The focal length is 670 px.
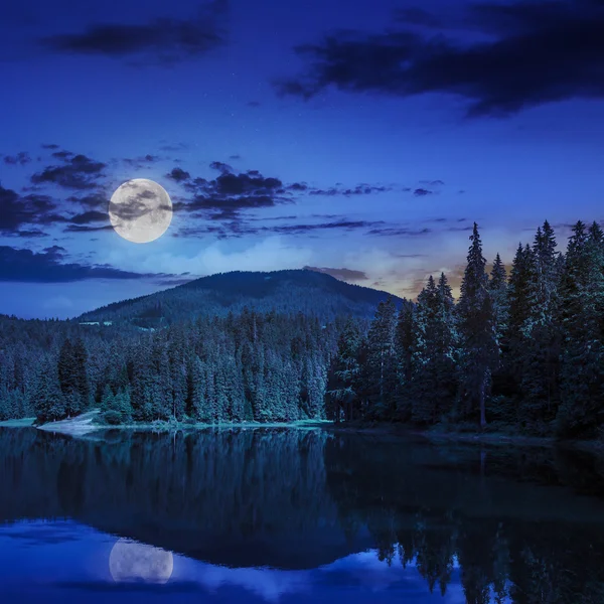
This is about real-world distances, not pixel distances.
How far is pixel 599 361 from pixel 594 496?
74.1 ft

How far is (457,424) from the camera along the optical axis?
75.5 metres

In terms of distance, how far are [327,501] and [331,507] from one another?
1.90 metres

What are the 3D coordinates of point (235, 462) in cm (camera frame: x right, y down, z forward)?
(-590, 1415, 5938)

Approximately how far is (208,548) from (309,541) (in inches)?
166

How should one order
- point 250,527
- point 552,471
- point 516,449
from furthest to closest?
1. point 516,449
2. point 552,471
3. point 250,527

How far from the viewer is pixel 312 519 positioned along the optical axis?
32406 mm

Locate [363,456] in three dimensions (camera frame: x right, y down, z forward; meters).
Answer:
(5.56, 13.87, 60.50)

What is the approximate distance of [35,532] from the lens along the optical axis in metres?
30.0

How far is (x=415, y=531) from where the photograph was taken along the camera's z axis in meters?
28.9

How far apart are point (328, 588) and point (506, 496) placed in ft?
59.7

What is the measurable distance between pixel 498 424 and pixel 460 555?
48.2 meters

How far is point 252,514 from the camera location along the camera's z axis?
3375cm

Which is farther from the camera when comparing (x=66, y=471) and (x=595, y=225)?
(x=595, y=225)

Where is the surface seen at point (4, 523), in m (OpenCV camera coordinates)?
(-14.05, 10.49, 31.83)

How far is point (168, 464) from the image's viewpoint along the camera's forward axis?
2277 inches

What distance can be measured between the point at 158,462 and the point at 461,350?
37220mm

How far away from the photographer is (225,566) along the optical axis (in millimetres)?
23891

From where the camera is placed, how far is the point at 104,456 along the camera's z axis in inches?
2579

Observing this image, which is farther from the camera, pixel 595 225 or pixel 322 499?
pixel 595 225

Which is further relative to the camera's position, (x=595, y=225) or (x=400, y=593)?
(x=595, y=225)

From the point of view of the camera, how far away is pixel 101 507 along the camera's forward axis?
3650cm

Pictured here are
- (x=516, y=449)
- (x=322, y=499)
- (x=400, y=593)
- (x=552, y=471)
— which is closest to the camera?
(x=400, y=593)
